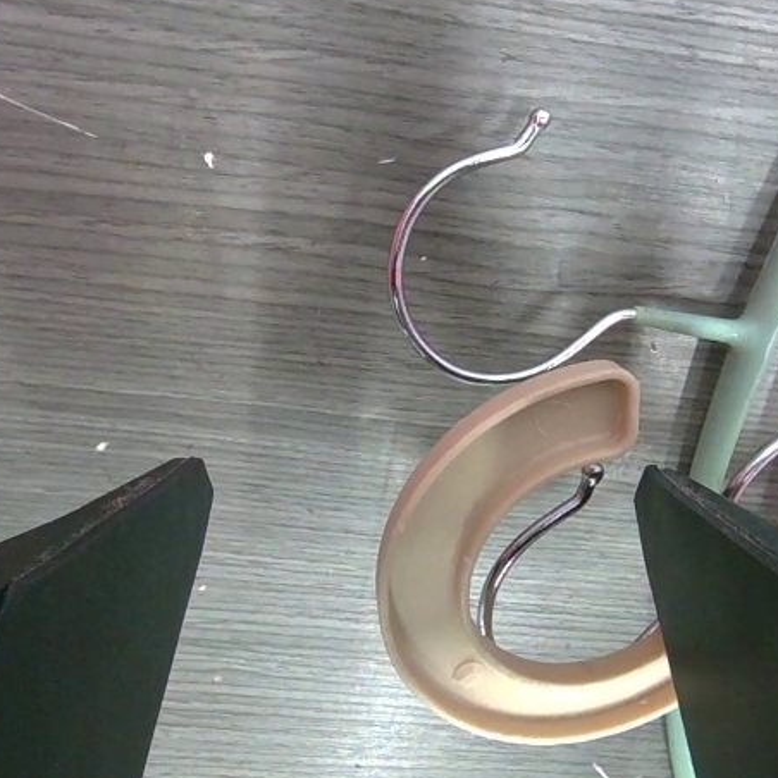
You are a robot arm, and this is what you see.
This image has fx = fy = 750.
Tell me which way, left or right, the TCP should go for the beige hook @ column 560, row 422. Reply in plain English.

Relative to the end effector, the beige hook @ column 560, row 422 falls on the right.

